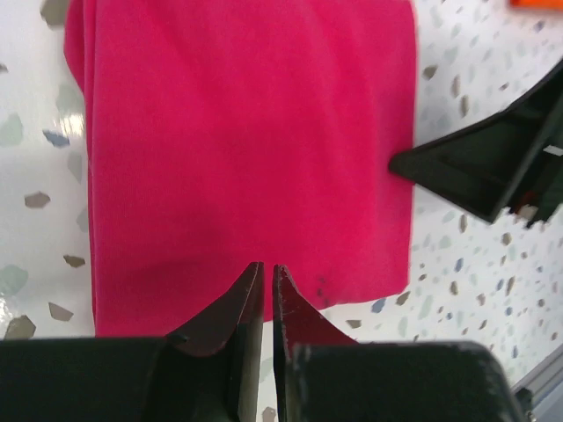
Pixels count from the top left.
I'd like to know the distance between the surface at (540, 251) and the surface at (32, 331). (in cm) Leave out the unit.
Answer: 57
I'd like to know the distance between the surface at (119, 61) and the surface at (26, 240). (in cm) Leave out the unit.
Answer: 10
I'd like to know the distance between the surface at (281, 330) and the surface at (452, 305). (in cm) Leave out the unit.
Answer: 35
I need to know which is nearer the camera, the surface at (281, 330) or the surface at (26, 240).
Answer: surface at (281, 330)
How far away from the viewer does the surface at (32, 331) sit in cm? Leave out the unit.
Answer: 17
Checking: how far is the surface at (119, 61) from my camera right now in cm? Leave out the unit.
Answer: 16
I'd like the distance from the camera to the surface at (540, 251). (in cm) Leave out the unit.
Answer: 47
